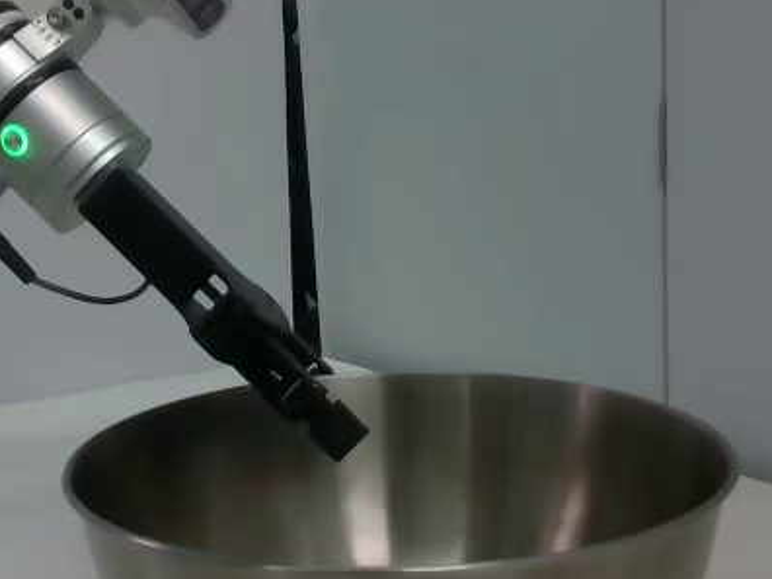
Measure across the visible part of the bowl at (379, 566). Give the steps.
Actual size ≈ 17.8 cm
Edge pixels: (98, 566), (704, 566)
Size in pixels = 704 − 98 = 606 px
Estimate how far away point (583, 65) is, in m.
0.70
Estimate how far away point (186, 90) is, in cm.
93.7
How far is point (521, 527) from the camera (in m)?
0.49
